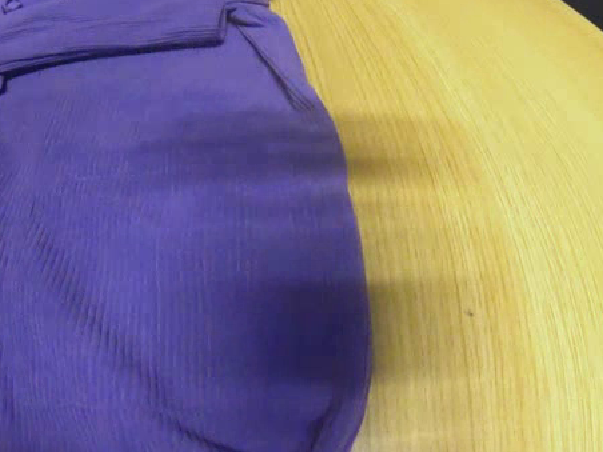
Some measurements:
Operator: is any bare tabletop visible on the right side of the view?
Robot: Yes, it's uncovered there.
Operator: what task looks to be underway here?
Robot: Looks like folding or laying out a piece of clothing, though a still frame can't confirm which.
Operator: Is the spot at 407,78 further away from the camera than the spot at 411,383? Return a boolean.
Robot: True
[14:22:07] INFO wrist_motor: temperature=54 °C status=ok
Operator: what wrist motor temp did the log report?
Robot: The log reported a wrist motor temperature of 54 °C.
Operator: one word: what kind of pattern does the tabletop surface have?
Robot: Woodgrain
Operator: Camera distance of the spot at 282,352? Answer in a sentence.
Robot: The spot at 282,352 sits 5.4 in from the camera.
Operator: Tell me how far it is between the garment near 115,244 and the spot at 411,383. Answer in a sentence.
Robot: In the real scene, the garment near 115,244 and the spot at 411,383 are separated by 4.9 in, point to point.
